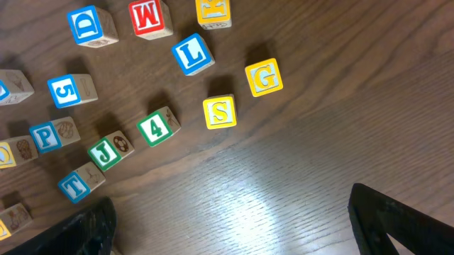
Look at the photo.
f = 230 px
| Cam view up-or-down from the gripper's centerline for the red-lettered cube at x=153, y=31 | up |
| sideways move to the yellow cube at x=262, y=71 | right by 3cm |
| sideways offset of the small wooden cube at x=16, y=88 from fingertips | left by 23cm |
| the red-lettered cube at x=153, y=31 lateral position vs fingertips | left by 7cm |
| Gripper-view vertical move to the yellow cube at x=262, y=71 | up |
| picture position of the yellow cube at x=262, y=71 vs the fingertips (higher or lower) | higher |
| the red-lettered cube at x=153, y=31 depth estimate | 22cm |
